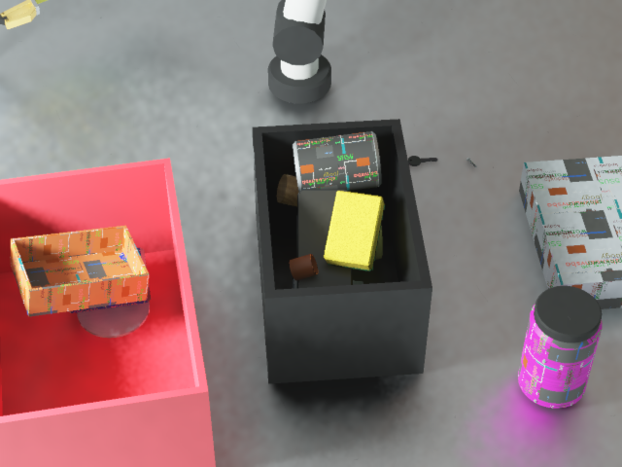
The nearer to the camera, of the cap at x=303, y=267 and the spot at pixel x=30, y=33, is the cap at x=303, y=267.
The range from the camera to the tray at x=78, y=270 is 1.64 m.
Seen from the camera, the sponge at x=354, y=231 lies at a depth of 1.61 m.
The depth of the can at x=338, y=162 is 1.66 m.
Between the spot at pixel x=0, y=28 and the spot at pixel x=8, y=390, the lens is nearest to the spot at pixel x=8, y=390.
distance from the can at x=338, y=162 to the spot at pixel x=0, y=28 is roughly 0.77 m
